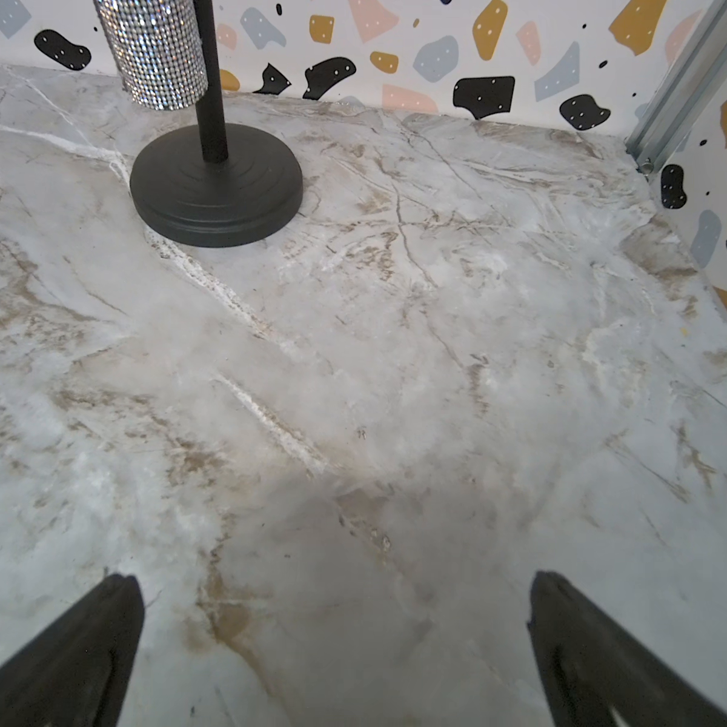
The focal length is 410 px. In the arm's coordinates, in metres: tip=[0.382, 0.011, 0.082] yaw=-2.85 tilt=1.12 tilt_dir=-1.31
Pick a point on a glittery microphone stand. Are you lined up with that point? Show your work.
Glittery microphone stand: pixel (215, 183)
Going straight down, the gripper lands at: (326, 630)
Offset right in the image ≈ -0.076 m
Offset up in the image ≈ 0.219 m
Image right, in the arm's axes = (cos(yaw), sin(yaw)) = (cos(-2.85), sin(-2.85)) = (-0.958, -0.287)
Image up, in the arm's axes = (-sin(yaw), cos(yaw)) = (0.287, -0.958)
Move = offset right × image right + offset up × image up = -0.076 × (-0.958, -0.287) + 0.219 × (0.287, -0.958) = (0.136, -0.188) m
New position = tip + move = (0.382, 0.011) + (0.136, -0.188) = (0.518, -0.177) m
Distance to move = √(0.136² + (-0.188)²) = 0.232 m
Lined up (within 0.02 m)? 0.232 ≥ 0.02, so no
